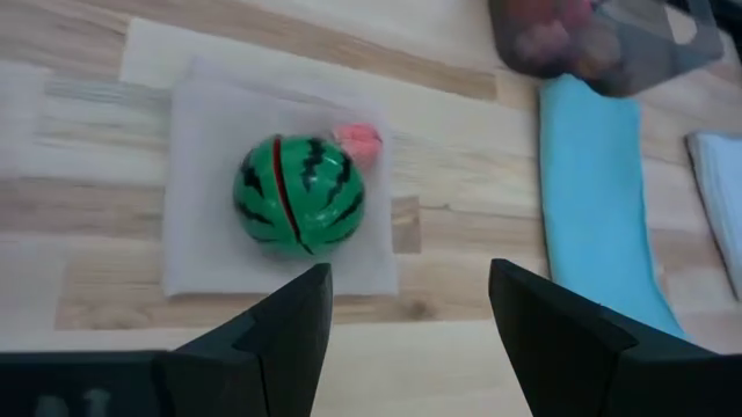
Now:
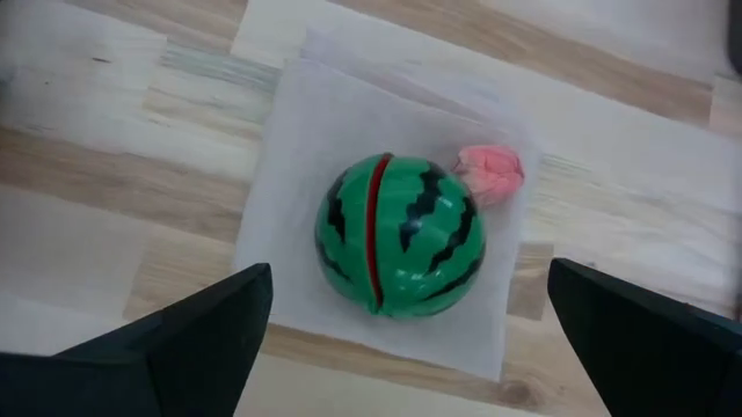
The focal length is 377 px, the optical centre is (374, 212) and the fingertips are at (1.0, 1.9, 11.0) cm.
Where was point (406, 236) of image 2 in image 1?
[307, 182]
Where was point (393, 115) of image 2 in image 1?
[275, 112]
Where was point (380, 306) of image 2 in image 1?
[299, 239]
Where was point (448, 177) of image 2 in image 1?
[327, 141]
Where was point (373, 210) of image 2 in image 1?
[279, 168]
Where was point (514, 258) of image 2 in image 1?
[389, 210]
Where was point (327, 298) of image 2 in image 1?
[250, 257]
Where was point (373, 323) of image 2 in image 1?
[294, 274]
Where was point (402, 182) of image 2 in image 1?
[295, 150]
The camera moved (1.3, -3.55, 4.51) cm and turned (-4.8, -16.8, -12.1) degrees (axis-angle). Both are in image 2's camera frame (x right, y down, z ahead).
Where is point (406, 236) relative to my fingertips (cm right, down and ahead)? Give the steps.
Match in image 1: (307, 182)
Lens distortion: small
Corrected for the turn = (307, 182) rotated by (4.8, 16.8, 12.1) degrees = (429, 148)
Disparity in y = 148 - 236 = -88 px
Pixels from centre = 148 - 212 = -64 px
Depth = (focal length * move down - pixels from centre * move ahead) / disparity = (377 * (-3.55) - (-64) * 4.51) / (-88) = (-1338.35 - (-288.64)) / (-88) = -1049.71 / (-88) = 11.9 cm
Right of the camera = (x - centre x) * depth / focal length = (406 - 374) * 11.9 / 377 = 1.0 cm
Down from the camera = (y - centre y) * depth / focal length = (236 - 212) * 11.9 / 377 = 0.8 cm
From the fingertips = (right, down, depth) - fingertips = (1.0, 0.8, 11.9) - (1.0, 1.9, 11.0) = (0.0, -1.1, 0.9) cm
Would the fingertips close on that exact spot? maybe
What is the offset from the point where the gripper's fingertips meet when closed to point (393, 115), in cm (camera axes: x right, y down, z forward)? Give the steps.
Match in image 1: (275, 112)
Lens distortion: small
Corrected for the turn = (275, 112) rotated by (4.8, 16.8, 12.1) degrees = (412, 73)
Disparity in y = 73 - 115 = -42 px
Pixels from centre = 73 - 212 = -139 px
Depth = (focal length * move down - pixels from centre * move ahead) / disparity = (377 * (-3.55) - (-139) * 4.51) / (-42) = (-1338.35 - (-626.89)) / (-42) = -711.46 / (-42) = 16.9 cm
Right of the camera = (x - centre x) * depth / focal length = (393 - 374) * 16.9 / 377 = 0.9 cm
Down from the camera = (y - centre y) * depth / focal length = (115 - 212) * 16.9 / 377 = -4.3 cm
From the fingertips = (right, down, depth) - fingertips = (0.9, -4.3, 16.9) - (1.0, 1.9, 11.0) = (-0.1, -6.2, 5.9) cm
Would the fingertips close on that exact spot? no
